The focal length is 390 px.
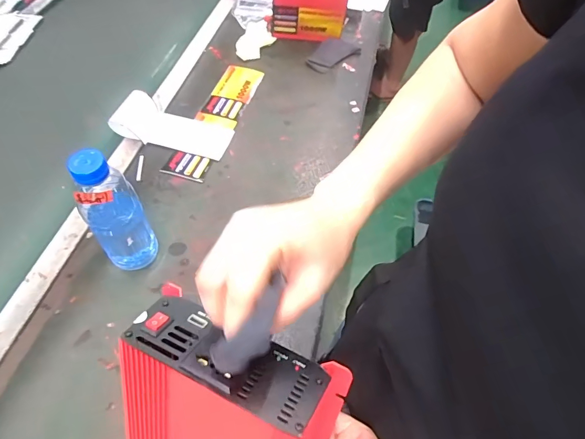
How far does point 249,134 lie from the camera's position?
2.465ft

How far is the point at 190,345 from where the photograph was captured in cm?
27.5

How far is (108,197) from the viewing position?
454 millimetres

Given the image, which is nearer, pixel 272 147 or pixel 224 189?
pixel 224 189

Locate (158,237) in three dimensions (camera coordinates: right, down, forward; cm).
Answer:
(-21.2, 2.9, 61.6)

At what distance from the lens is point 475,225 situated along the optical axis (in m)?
0.20

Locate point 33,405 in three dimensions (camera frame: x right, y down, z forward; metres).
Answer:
(-0.315, 0.227, 0.473)

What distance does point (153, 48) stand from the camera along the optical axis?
3.988 ft

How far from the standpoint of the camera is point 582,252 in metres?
0.14

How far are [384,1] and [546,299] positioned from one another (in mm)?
1221

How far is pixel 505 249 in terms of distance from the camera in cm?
17.8

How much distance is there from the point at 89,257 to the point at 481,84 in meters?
0.56

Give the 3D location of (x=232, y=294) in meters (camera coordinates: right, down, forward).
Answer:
(-0.036, 0.046, 0.238)

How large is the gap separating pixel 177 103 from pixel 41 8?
0.46 m

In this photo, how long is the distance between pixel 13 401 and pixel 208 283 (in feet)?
1.35

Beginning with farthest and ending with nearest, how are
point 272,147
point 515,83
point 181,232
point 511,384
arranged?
point 272,147
point 181,232
point 515,83
point 511,384

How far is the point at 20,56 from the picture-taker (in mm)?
813

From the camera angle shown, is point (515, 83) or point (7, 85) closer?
point (515, 83)

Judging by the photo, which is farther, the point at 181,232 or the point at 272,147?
the point at 272,147

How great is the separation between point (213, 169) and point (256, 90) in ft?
0.76

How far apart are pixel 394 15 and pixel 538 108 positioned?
150.8 centimetres

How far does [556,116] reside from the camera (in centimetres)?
16.8

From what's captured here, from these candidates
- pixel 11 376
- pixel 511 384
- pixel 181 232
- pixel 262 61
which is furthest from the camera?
pixel 262 61
